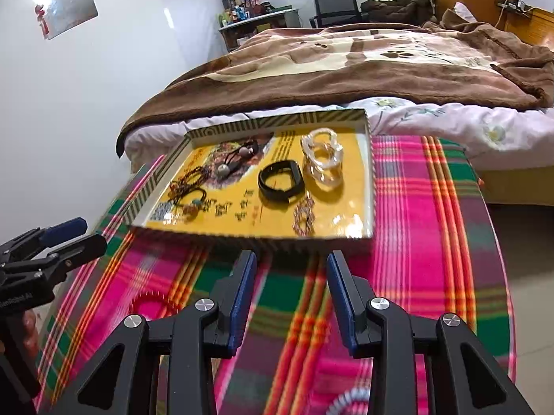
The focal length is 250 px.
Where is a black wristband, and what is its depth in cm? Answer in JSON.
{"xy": [275, 194], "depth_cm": 27.7}
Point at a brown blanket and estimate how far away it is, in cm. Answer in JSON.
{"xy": [457, 60], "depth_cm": 69.0}
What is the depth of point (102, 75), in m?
1.020
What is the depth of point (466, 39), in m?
0.900
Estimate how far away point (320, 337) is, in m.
0.172
